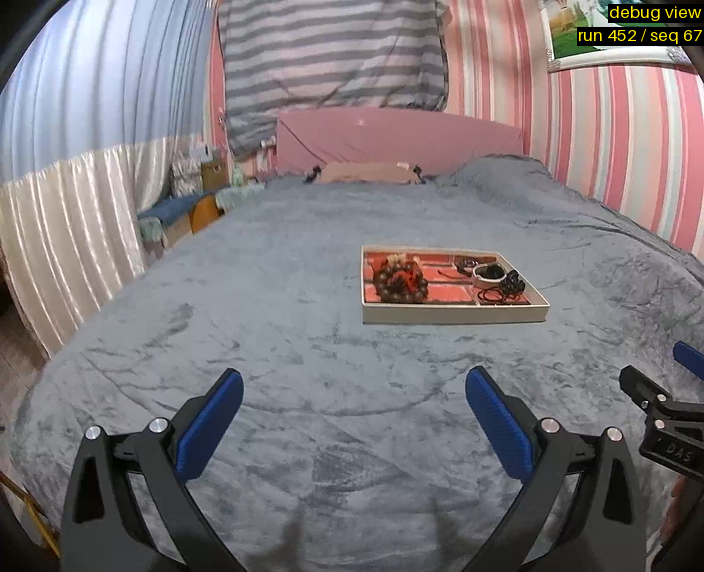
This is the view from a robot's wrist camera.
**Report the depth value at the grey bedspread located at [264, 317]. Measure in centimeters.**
42.0

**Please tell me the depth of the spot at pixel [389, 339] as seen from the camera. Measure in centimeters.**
37.4

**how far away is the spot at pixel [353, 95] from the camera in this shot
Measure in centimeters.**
168.1

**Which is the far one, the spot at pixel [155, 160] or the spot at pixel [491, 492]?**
spot at pixel [155, 160]

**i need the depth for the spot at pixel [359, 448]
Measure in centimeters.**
23.2

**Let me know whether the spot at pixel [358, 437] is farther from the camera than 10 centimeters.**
yes

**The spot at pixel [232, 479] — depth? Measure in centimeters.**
19.0

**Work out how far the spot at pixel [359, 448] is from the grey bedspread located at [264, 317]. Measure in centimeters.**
26.4

